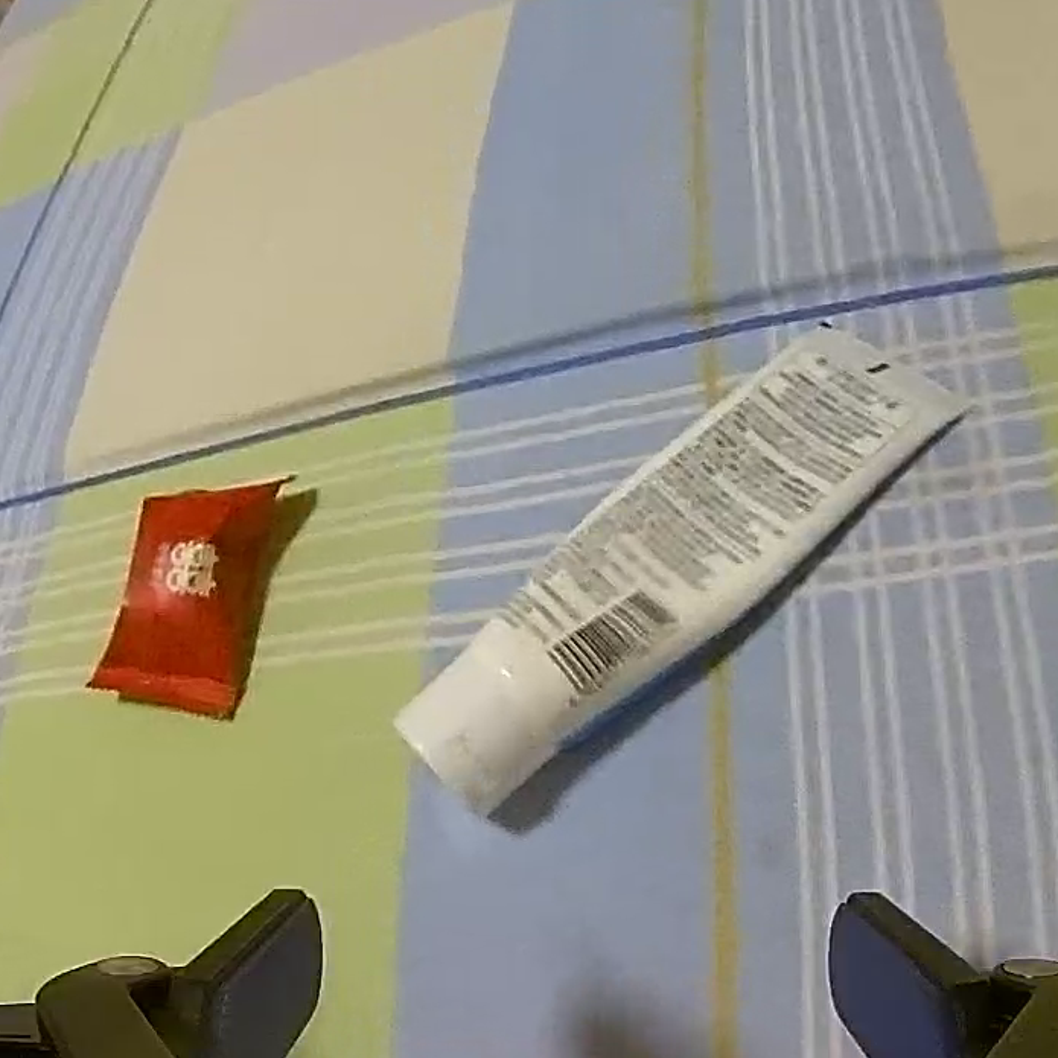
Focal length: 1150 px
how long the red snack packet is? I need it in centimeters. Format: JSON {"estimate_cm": 5.7}
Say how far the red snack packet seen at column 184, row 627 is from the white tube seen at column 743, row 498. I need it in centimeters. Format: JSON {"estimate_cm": 14.4}
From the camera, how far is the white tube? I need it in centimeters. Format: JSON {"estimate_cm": 24.5}
